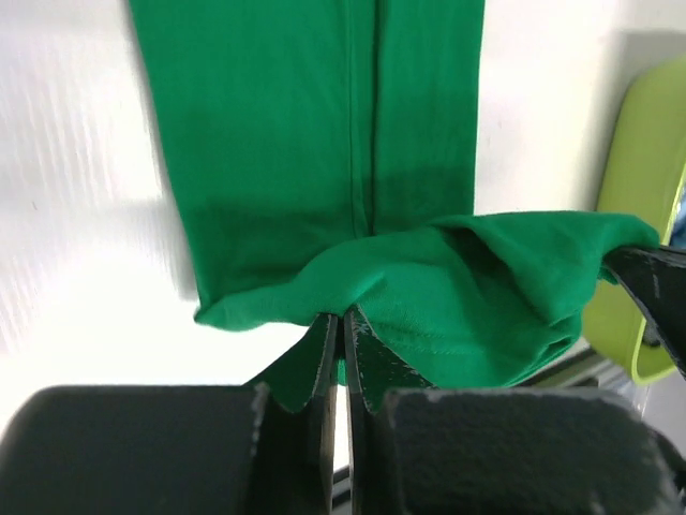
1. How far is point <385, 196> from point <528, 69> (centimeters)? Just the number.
17.1
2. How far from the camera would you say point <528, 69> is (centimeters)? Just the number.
33.2
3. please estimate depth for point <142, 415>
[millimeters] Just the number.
33
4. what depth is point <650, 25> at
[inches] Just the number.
16.0
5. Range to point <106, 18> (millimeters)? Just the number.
184
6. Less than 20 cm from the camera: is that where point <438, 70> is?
no
